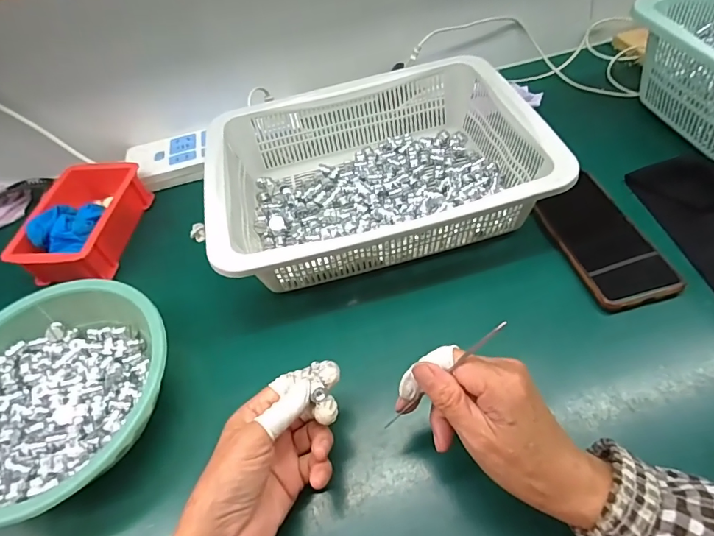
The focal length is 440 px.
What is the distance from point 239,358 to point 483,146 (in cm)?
36.3

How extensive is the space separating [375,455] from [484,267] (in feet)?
0.68

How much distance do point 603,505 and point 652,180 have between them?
35.6 cm

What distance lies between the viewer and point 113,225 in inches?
19.01

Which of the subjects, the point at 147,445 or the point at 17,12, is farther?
the point at 17,12

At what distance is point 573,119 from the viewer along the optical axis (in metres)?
0.56

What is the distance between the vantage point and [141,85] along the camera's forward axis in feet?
1.90

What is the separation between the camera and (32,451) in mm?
351

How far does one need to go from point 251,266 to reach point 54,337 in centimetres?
20.3

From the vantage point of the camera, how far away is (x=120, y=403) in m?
0.37

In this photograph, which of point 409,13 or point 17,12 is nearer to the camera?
point 17,12

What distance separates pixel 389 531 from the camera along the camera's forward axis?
316mm

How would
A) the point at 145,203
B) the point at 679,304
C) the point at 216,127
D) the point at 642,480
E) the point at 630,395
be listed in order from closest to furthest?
1. the point at 642,480
2. the point at 630,395
3. the point at 679,304
4. the point at 216,127
5. the point at 145,203

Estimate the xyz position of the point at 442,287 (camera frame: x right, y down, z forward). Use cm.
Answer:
(8.4, 1.8, 43.4)

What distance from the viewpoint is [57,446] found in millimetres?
351

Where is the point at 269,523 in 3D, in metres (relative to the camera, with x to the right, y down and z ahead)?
(-0.055, 0.160, 0.290)

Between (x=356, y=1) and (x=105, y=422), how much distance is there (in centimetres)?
60.3

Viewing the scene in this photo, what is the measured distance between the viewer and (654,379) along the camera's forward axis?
35.2 cm

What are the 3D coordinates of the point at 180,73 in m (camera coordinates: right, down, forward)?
(-0.247, -0.273, 0.596)

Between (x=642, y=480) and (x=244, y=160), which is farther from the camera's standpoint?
(x=244, y=160)

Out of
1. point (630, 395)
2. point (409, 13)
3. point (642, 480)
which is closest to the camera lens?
point (642, 480)

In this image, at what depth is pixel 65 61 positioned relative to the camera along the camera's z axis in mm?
525

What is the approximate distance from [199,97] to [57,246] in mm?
283
